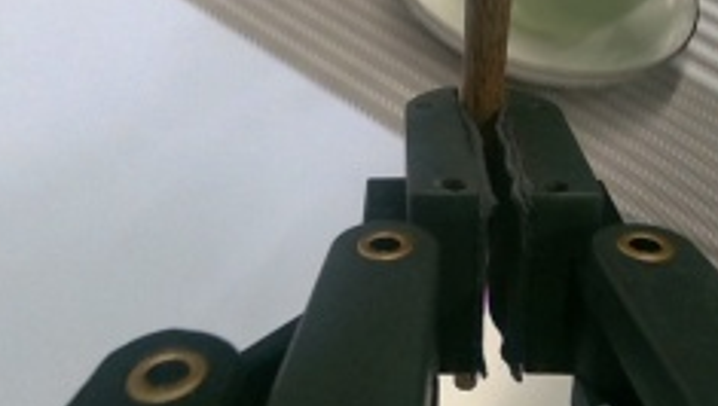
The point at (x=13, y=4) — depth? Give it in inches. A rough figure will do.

I'd estimate 13 in.

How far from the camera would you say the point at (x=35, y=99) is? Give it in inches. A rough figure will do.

About 12 in from the camera.

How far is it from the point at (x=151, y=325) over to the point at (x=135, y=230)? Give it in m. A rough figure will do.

I'd say 0.04 m.

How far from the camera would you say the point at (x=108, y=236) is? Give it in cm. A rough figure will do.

That's 27 cm.

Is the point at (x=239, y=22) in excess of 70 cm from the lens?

No

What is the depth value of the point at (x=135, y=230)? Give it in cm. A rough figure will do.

Its depth is about 27 cm.

